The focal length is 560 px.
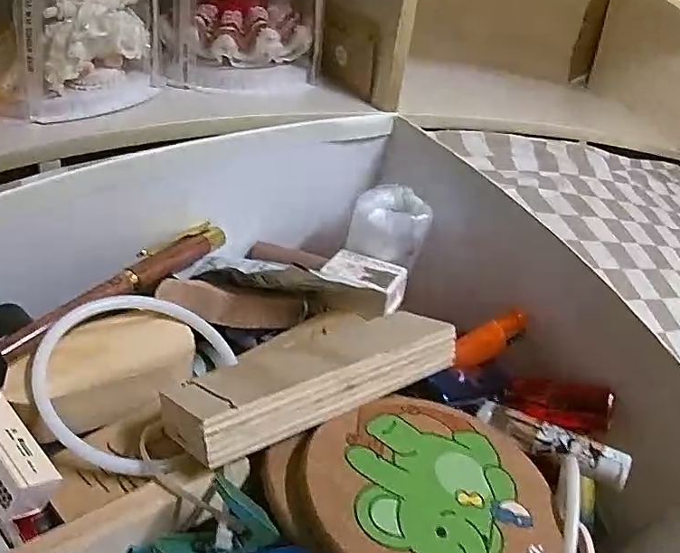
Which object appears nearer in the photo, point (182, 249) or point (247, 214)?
point (182, 249)

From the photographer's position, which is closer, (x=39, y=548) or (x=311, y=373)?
(x=39, y=548)

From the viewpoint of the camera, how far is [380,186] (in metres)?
0.323

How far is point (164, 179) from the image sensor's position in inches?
9.78

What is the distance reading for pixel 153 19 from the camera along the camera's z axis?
0.492 metres

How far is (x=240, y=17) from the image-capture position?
54.5 cm

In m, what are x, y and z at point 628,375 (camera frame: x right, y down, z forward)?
(0.145, 0.038, 0.249)

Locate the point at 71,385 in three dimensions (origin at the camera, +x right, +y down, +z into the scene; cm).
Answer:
(-9.9, 3.8, 18.9)

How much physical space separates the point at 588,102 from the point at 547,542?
0.966 m

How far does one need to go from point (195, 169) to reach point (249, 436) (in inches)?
5.48

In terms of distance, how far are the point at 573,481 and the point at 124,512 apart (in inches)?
6.31

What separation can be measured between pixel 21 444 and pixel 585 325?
25.7 centimetres

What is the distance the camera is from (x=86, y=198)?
224mm

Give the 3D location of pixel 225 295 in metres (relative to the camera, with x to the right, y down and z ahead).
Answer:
(-0.049, 0.008, 0.241)

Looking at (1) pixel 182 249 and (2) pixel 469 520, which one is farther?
(1) pixel 182 249

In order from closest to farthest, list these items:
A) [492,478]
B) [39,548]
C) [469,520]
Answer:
[39,548]
[469,520]
[492,478]

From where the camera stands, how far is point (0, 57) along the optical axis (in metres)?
0.449

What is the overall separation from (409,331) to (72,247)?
0.500 ft

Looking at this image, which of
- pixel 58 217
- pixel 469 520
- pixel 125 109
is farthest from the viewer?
pixel 125 109

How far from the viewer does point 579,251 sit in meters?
0.526

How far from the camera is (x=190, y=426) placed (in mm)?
167

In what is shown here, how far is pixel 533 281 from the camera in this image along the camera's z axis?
284 mm

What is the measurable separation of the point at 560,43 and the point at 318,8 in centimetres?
64.2
